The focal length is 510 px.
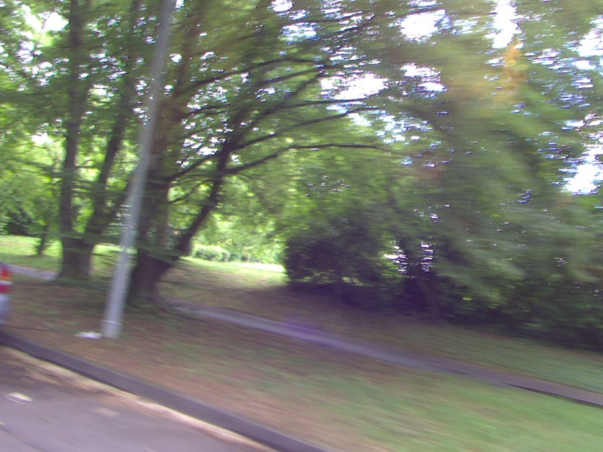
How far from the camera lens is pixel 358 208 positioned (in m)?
17.5

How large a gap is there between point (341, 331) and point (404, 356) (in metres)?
2.94

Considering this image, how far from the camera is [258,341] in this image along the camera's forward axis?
26.5 ft

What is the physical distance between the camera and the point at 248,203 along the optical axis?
840 inches

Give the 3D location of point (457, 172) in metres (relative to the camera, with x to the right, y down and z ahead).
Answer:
(2.08, -0.68, 6.71)

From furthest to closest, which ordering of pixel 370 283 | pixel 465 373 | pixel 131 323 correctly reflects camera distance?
pixel 370 283 > pixel 465 373 > pixel 131 323

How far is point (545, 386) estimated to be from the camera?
8299 millimetres

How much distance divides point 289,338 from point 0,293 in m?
4.99

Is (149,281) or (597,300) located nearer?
(149,281)

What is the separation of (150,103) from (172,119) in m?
2.56

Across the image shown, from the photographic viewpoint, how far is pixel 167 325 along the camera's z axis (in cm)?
812

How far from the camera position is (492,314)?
15.8m

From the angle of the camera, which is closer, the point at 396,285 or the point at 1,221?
the point at 396,285

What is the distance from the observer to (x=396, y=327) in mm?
13351

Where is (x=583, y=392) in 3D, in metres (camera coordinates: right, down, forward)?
(4.92, 2.78, 8.41)

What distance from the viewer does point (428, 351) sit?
10.7 meters

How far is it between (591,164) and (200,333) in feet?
21.0

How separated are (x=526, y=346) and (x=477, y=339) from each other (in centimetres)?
116

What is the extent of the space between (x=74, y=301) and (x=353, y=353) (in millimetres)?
4903

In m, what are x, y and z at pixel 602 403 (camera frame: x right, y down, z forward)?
(4.80, 2.71, 7.66)

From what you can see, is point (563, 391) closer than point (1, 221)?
Yes

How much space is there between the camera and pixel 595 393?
8.56m

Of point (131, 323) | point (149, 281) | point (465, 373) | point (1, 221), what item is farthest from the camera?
point (1, 221)
